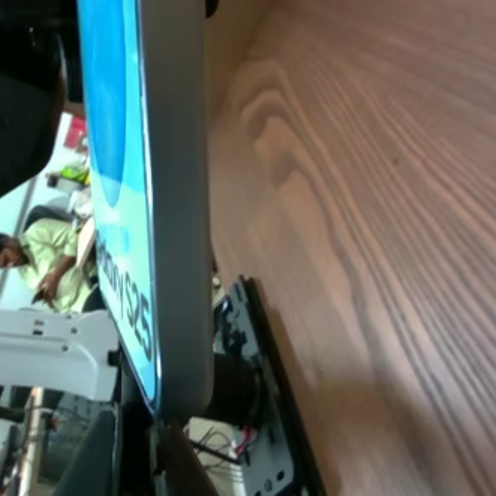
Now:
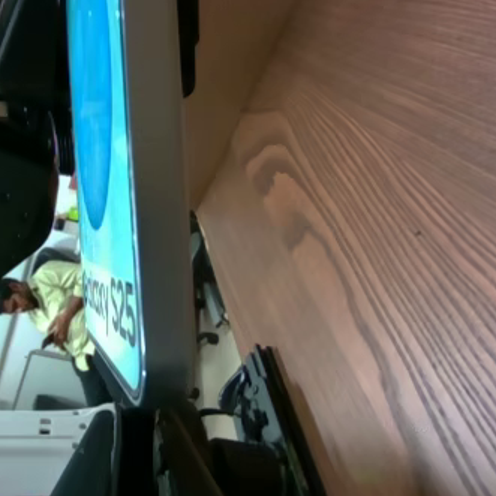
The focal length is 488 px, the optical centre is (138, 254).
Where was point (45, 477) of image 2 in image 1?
[38, 372]
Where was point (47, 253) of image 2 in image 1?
[39, 211]
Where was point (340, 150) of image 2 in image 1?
[331, 91]
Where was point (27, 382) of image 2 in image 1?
hidden
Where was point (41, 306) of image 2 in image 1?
[31, 263]
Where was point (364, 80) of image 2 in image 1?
[358, 22]
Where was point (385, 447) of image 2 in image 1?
[351, 354]
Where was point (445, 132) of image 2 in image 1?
[428, 66]
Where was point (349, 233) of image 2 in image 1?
[334, 167]
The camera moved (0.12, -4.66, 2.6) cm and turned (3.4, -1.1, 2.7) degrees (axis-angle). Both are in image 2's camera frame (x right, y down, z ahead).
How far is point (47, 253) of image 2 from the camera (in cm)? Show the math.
Same point in image 1: (39, 211)
Lens distortion: small
Without the rotation = (39, 211) rotated by (-3.4, 1.1, -2.7) degrees = (48, 245)
Parallax in y = 245 − 253 = -8 px, too small to triangulate
Depth by eye ≈ 255.4 cm
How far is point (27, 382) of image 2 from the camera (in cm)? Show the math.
Same point in image 1: hidden, so can't triangulate
Depth by eye ≈ 307.4 cm
